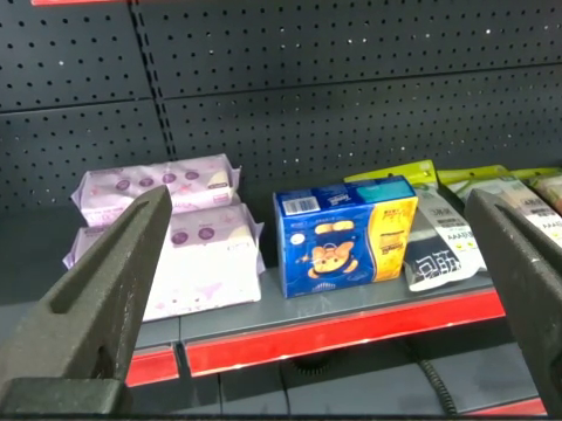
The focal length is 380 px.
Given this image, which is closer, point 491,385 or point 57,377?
point 57,377

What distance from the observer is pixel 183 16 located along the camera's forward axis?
503mm

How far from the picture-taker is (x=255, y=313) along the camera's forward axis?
491mm

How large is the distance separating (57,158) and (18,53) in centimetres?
15.4

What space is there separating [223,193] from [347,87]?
0.255 meters

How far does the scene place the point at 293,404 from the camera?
0.777 metres

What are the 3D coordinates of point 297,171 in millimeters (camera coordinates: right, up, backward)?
(30, 67, -670)

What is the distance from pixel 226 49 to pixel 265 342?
39.9 cm

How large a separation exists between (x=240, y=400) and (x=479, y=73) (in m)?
0.763

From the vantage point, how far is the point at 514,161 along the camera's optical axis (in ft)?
2.298

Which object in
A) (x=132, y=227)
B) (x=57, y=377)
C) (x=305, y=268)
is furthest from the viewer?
(x=305, y=268)

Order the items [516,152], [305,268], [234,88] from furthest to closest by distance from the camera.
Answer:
[516,152]
[234,88]
[305,268]

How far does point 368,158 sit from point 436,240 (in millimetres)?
212

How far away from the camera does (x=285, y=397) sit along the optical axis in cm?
78.7

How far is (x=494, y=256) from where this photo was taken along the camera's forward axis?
106 mm

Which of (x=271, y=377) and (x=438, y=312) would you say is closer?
(x=438, y=312)

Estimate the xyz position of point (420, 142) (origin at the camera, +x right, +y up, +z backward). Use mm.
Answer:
(249, 121, -670)

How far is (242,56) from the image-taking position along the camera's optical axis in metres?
0.542

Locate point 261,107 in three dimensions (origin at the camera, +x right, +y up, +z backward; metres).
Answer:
(-0.029, 0.158, -0.587)

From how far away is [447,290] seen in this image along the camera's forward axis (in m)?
0.489

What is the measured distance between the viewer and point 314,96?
59.0 centimetres

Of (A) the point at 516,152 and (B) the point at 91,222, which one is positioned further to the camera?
(A) the point at 516,152

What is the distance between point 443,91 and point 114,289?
65.0 cm
